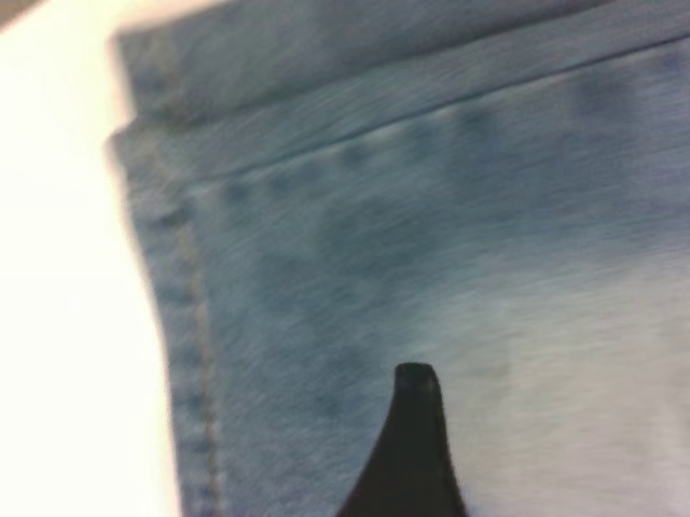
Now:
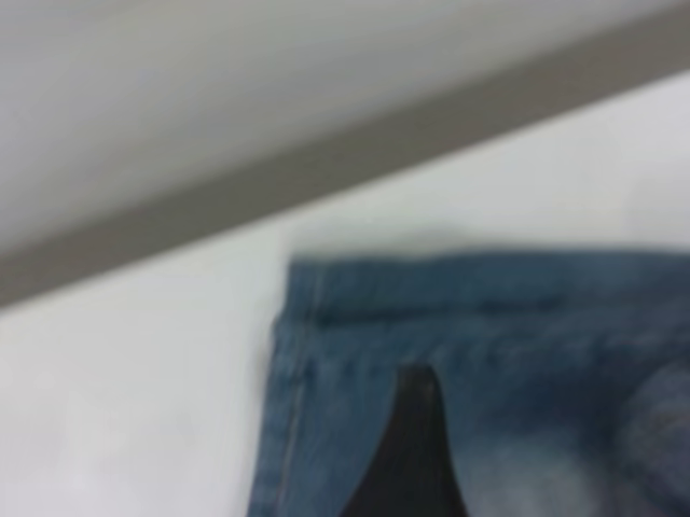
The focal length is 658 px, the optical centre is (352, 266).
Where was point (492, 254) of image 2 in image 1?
out of view
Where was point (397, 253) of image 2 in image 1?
out of view
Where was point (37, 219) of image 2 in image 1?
out of view
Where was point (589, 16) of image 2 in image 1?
out of view
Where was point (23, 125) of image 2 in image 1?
out of view
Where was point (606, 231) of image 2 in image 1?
out of view
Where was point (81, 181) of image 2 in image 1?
out of view
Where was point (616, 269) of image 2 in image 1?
out of view
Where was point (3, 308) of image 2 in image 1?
out of view
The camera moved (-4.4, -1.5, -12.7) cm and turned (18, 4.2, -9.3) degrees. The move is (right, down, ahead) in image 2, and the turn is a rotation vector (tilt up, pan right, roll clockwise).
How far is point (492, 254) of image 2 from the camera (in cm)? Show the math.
In image 1: out of view, so can't triangulate
Depth by eye ~ 33.7 cm
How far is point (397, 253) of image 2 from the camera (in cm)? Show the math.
In image 1: out of view, so can't triangulate
Depth by eye ~ 34.4 cm
